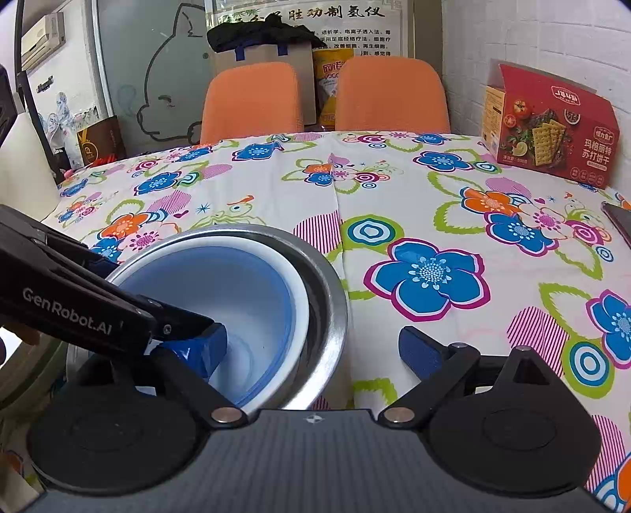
Input: How far does the camera sit from point (108,145)? Round it. Reply in plain English.
Output: The distance between the lens and point (108,145) is 51in.
Input: Depth estimate for point (515,218), please. Round it. Reply in plain English.
Output: As far as I can tell, point (515,218) is 10in from the camera.
Input: which one closer to camera, point (156,70) or point (114,470)? Reply in plain English.
Output: Comparing how far point (156,70) and point (114,470) are from the camera, the nearer is point (114,470).
Input: Checking: how far is point (234,161) from my camera right now? Round it. Reply in plain English.
Output: The z-distance from the camera to point (234,161) is 16in.
Input: What's the range from the camera to point (495,201)? Round it. Reply in plain English.
Output: Point (495,201) is at a depth of 11in.
Input: how far away is point (227,196) from the camera in this shot
Round it. Reply in plain English.
Output: The camera is separated from point (227,196) by 13in.
